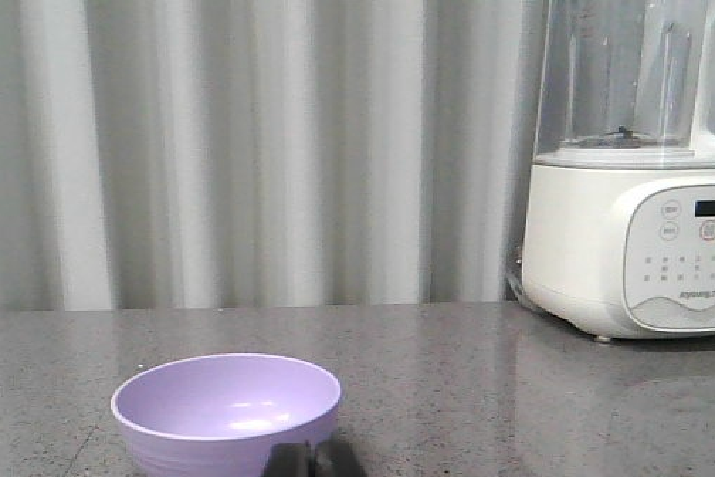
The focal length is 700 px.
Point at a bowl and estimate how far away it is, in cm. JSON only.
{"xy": [203, 419], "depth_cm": 45.8}
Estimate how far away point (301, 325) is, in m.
0.750
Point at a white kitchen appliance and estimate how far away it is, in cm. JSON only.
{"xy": [647, 240], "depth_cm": 61.4}
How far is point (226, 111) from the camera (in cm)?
79.3
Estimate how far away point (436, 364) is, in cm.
62.4
